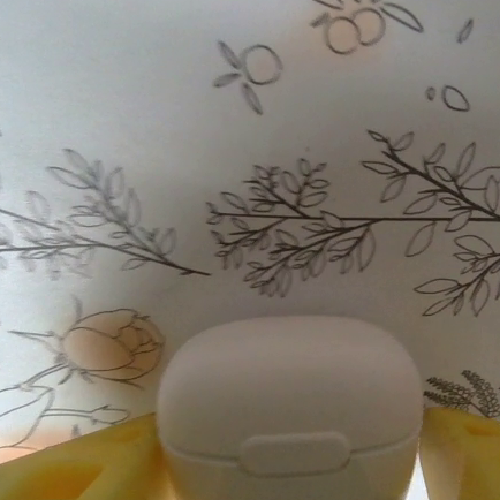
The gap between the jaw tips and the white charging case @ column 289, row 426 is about 2.4 cm.
